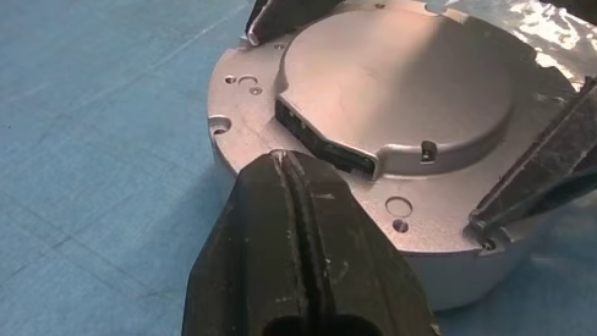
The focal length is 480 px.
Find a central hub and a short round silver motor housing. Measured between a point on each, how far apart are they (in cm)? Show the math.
Central hub: at (390, 91), depth: about 11.2 cm
Short round silver motor housing: at (420, 102), depth: about 10.9 cm
Gap in the image plane: about 0.6 cm
Depth gap = 11.2 - 10.9 = 0.3 cm
Straight-line distance = sqrt(gap in the image plane^2 + depth gap^2) = sqrt(0.6^2 + 0.3^2) = 0.7 cm
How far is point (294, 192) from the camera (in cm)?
8.3
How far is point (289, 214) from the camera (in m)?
0.074
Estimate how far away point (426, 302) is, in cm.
6.1
